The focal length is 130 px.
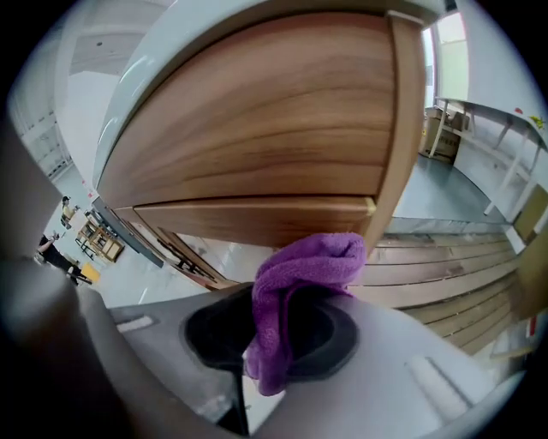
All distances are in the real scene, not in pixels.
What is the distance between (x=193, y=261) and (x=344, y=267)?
0.28m

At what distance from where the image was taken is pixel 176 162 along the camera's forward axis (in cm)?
8.1

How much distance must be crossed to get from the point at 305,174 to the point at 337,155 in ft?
0.07

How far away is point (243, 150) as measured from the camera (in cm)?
7.1

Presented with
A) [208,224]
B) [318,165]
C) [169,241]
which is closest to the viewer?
[318,165]

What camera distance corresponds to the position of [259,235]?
107 mm

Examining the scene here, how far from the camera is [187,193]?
0.10 metres

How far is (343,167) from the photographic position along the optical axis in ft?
0.20

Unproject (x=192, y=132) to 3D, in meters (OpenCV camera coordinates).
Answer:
(-0.053, -0.055, 0.064)

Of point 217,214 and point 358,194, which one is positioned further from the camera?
point 217,214

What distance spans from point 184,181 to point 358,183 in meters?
0.13

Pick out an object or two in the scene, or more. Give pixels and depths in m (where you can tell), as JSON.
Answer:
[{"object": "sink cabinet", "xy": [257, 145]}, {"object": "cloth", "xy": [300, 282], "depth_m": 0.079}]

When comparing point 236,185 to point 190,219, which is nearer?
point 236,185

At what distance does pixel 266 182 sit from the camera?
0.08 m

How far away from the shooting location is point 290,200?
3.26 inches

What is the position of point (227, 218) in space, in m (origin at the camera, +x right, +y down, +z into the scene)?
(-0.037, -0.001, 0.097)

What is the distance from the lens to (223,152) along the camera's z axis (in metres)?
0.07

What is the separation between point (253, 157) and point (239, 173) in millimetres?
14
